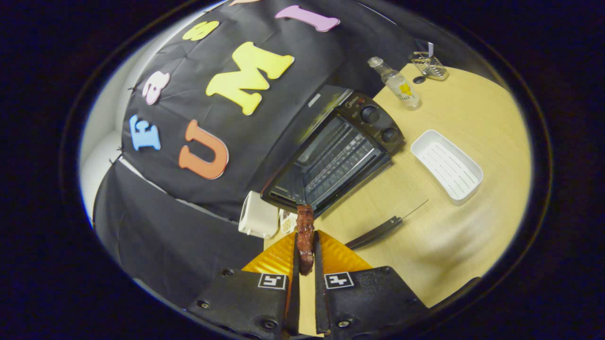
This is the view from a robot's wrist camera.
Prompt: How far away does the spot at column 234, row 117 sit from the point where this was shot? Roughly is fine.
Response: 23 inches.

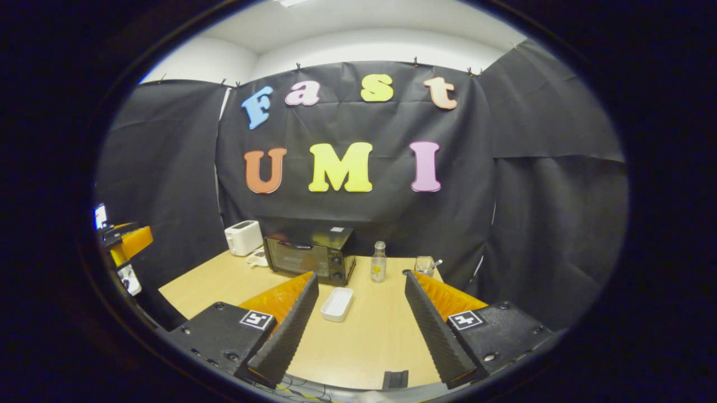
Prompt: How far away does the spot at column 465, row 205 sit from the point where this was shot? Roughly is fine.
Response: 34 inches.

